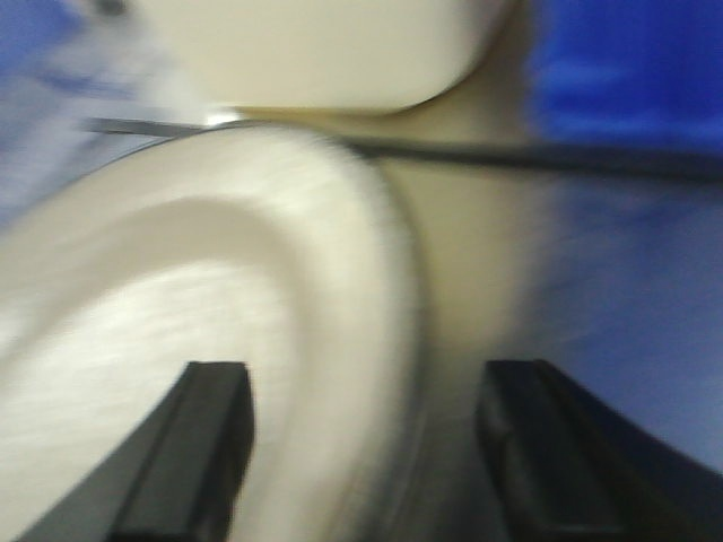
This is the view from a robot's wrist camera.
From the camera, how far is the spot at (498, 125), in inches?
12.0 inches.

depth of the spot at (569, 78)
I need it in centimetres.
25.1 centimetres.

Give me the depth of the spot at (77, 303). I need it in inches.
8.7 inches.

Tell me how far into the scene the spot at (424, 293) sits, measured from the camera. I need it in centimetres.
24.2 centimetres.

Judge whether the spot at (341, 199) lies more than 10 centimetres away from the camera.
Yes.

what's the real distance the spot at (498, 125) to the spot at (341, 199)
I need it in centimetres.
13.0 centimetres.

